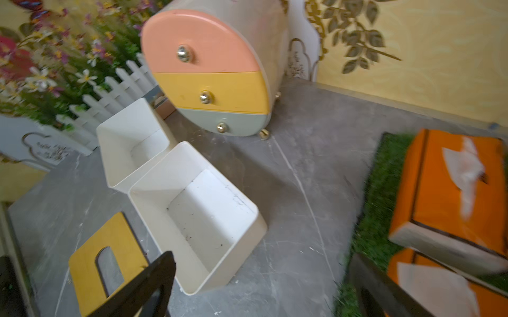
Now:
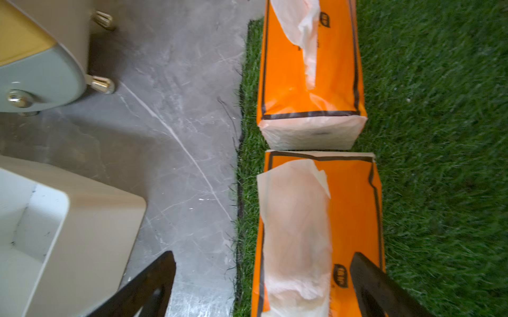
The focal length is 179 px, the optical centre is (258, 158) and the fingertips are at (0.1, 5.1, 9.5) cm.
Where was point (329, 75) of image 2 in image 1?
[483, 219]
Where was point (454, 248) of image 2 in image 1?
out of view
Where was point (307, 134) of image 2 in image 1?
[442, 248]
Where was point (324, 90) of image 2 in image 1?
[477, 228]
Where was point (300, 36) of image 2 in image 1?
[462, 182]
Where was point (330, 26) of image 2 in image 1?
[487, 183]
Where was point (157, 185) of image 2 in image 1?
[279, 219]
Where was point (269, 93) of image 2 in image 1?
[420, 206]
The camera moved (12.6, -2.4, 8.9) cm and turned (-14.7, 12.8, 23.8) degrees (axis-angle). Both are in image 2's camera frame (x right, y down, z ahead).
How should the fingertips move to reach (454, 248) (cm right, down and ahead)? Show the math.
Match in image 1: out of view, so can't triangulate
Estimated depth ~ 17.6 cm
Right of the camera ~ 19.3 cm
Down from the camera ~ 8.3 cm
From the fingertips = (right, down, depth) - fingertips = (19.3, 8.3, 17.6) - (0.1, 5.1, 9.5) = (19.2, 3.2, 8.1) cm
Would the fingertips close on that exact spot? no
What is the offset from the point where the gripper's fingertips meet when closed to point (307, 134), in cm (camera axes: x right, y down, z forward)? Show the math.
Match in image 1: (442, 248)
Lens distortion: small
Without the rotation = (442, 248) rotated by (14.7, -12.8, -23.8) degrees = (377, 131)
Shift in x = 377 - 307 = 70 px
Pixels from centre = 377 - 258 = 119 px
Depth = (focal length * move right - pixels from centre * move ahead) / shift = (179 * 12.6 - 119 * 8.9) / 70 = (2255.4 - 1059.1) / 70 = 1196.3 / 70 = 17.1 cm
Right of the camera = (x - centre x) * depth / focal length = (307 - 258) * 17.1 / 179 = 4.7 cm
Down from the camera = (y - centre y) * depth / focal length = (134 - 158) * 17.1 / 179 = -2.3 cm
From the fingertips = (right, down, depth) - fingertips = (4.7, -2.3, 17.1) - (0.1, 5.1, 9.5) = (4.6, -7.4, 7.6) cm
Would the fingertips close on that exact spot? no
